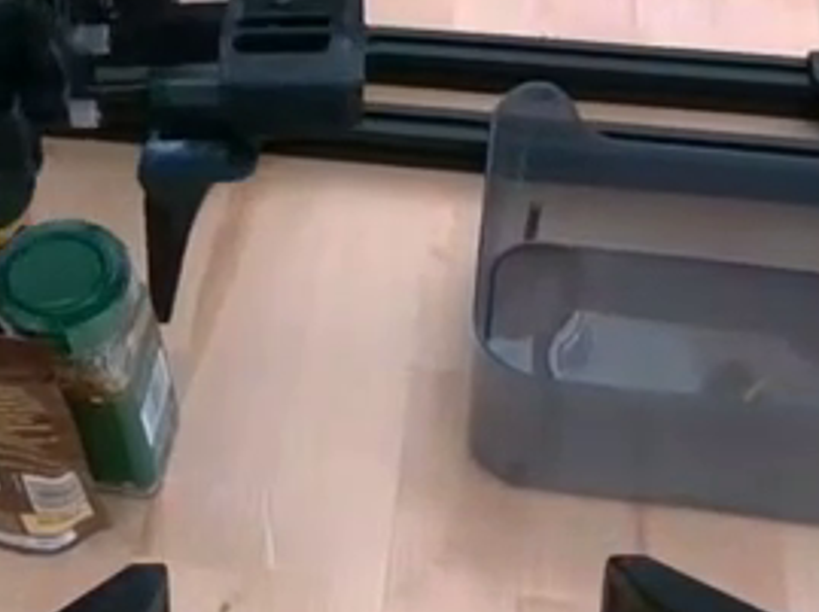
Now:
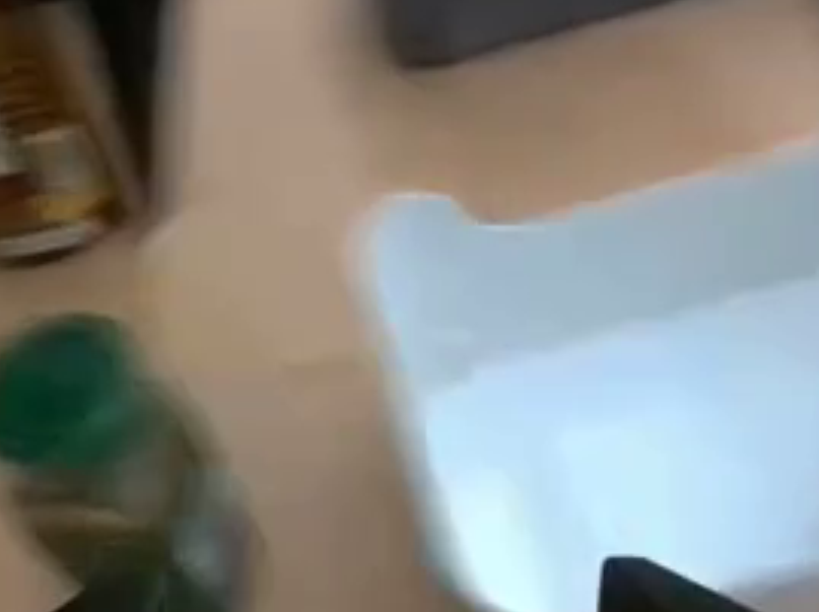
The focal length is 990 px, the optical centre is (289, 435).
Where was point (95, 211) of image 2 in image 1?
[73, 535]
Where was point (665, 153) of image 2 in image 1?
out of view
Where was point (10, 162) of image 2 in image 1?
out of view
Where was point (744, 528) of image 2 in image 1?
out of view
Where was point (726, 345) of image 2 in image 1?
out of view
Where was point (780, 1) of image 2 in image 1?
out of view
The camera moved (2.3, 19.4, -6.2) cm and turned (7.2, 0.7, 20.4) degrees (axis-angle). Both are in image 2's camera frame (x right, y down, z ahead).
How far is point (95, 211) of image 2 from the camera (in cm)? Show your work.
In image 1: (73, 535)
Lens distortion: small
Corrected for the turn = (73, 535) rotated by (-7.2, -0.7, -20.4) degrees = (127, 735)
Shift in y = 735 - 211 = 524 px
Pixels from centre = 735 - 435 = 300 px
Depth = (focal length · move down - pixels from centre · move ahead) / shift = (990 · 19.4 - 300 · (-6.2)) / 524 = (19206 - (-1860)) / 524 = 21066 / 524 = 40.2 cm
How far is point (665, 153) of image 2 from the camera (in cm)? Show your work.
In image 1: out of view, so can't triangulate
Depth ≈ 38.4 cm
